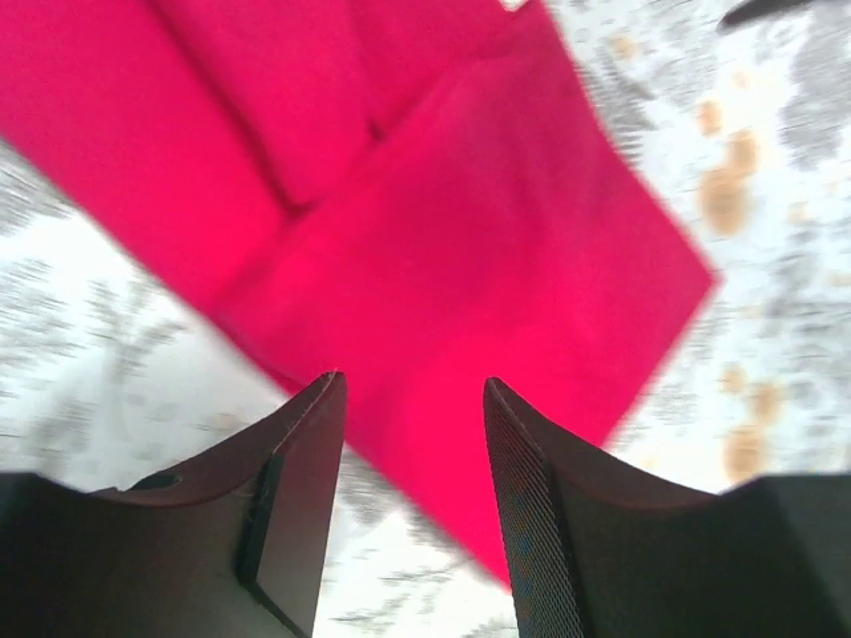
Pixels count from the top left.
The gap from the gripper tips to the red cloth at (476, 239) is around 0.13 metres.
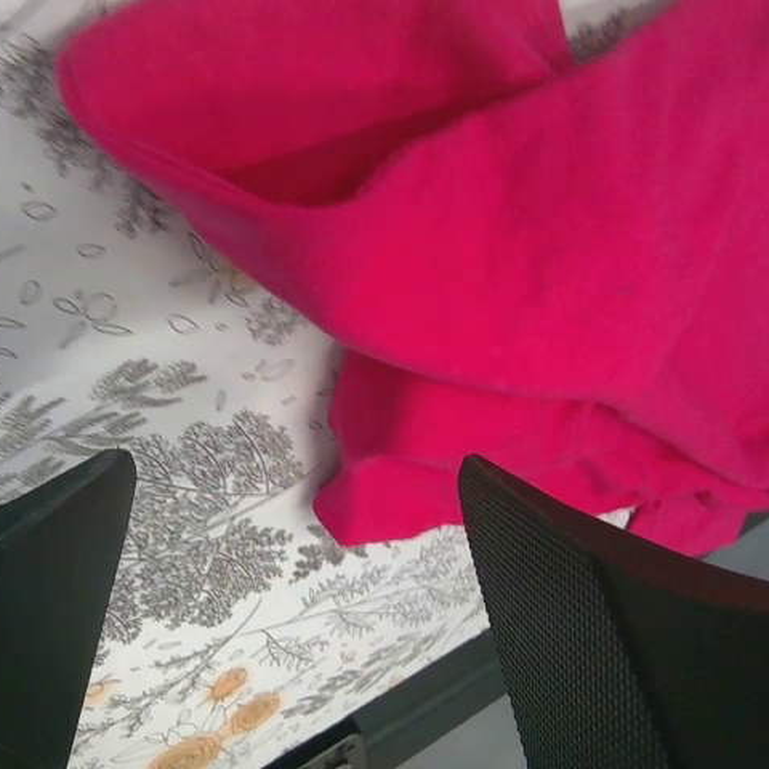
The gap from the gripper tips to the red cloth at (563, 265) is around 0.10 metres.
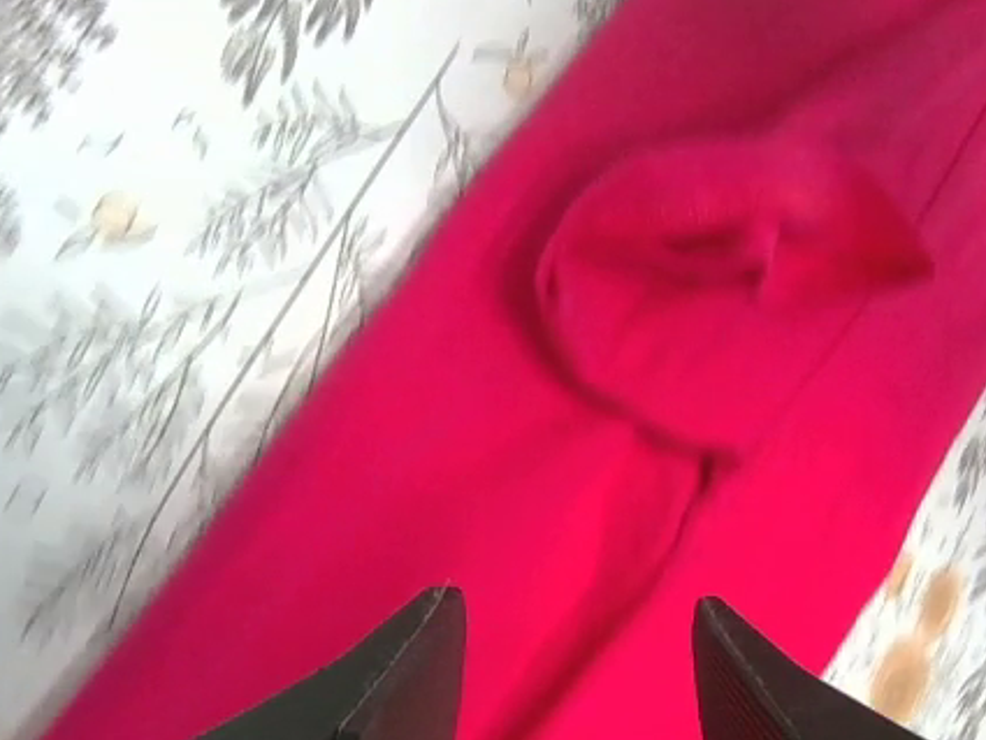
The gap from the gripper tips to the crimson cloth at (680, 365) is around 0.14 metres.
